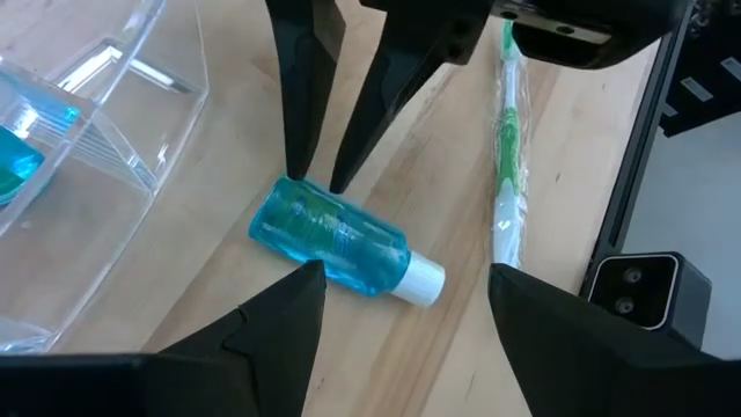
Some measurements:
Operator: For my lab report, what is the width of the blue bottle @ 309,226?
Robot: 3.4 cm
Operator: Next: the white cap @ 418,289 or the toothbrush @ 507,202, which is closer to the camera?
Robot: the white cap
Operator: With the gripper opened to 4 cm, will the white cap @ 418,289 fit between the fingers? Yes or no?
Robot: yes
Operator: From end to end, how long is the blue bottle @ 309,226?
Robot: 8.8 cm
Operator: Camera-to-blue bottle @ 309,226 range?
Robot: 16.3 cm
